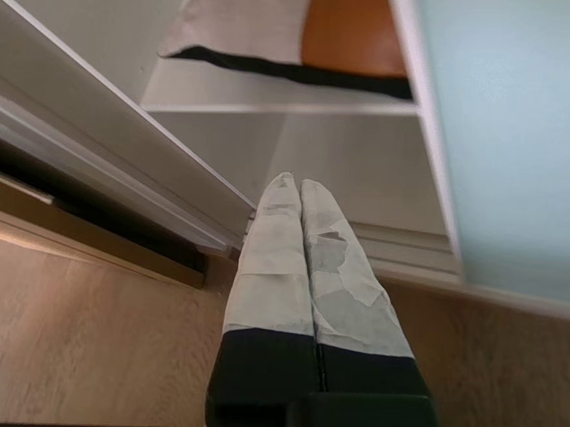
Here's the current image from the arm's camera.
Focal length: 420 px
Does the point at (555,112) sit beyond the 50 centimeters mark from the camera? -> no
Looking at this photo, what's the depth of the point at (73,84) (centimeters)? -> 60.3 centimeters
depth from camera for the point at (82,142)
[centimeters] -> 62.5 centimeters
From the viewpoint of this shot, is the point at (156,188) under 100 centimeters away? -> yes
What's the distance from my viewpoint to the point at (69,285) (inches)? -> 56.6 inches
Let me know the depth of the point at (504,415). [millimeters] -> 810 millimeters
